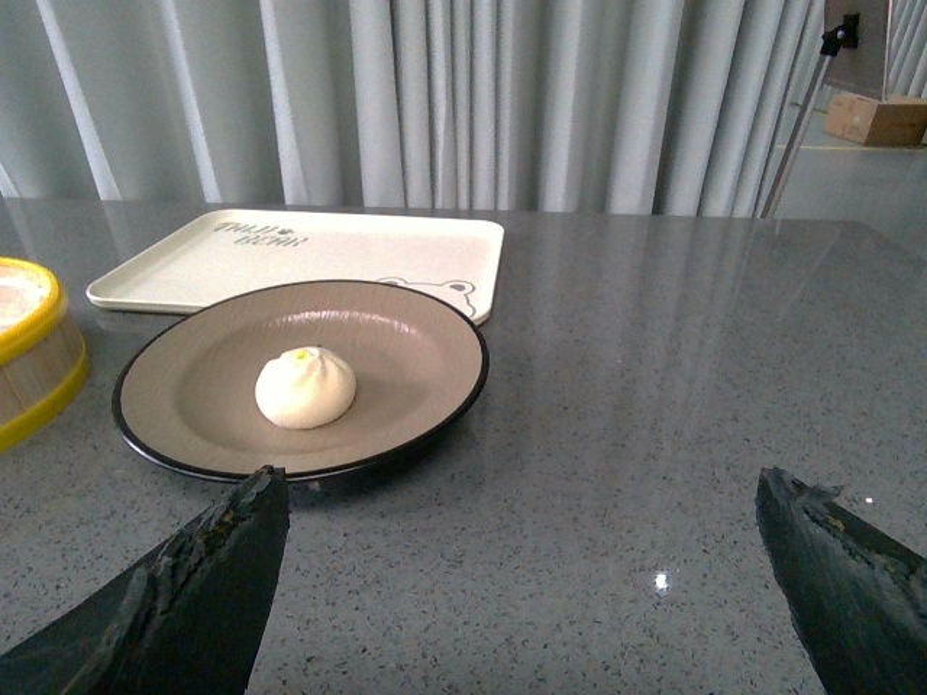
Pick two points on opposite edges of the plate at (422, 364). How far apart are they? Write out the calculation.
Real size ~ 21.4 cm
Edge pixels: (113, 415), (485, 349)
Apparent size = sqrt((485 - 113)**2 + (415 - 349)**2) = 378 px
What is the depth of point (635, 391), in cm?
41.4
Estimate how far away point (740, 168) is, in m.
0.743
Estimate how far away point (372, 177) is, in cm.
77.4
